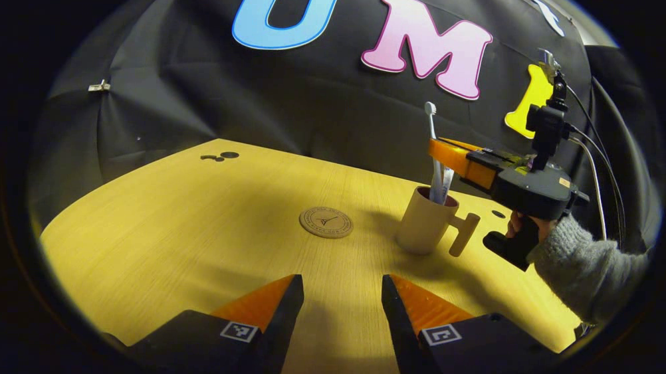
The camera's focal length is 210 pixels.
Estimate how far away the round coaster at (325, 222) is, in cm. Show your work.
Physical size ≈ 9.6 cm
Edges: (299, 217), (352, 227)
Size in pixels = √((352 - 299)² + (227 - 217)²) = 54 px
Depth = focal length × physical size / size in pixels = 210 × 9.6 / 54 = 37.3 cm
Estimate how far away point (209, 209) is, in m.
0.299
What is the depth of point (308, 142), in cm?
61.4
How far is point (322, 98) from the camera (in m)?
0.533
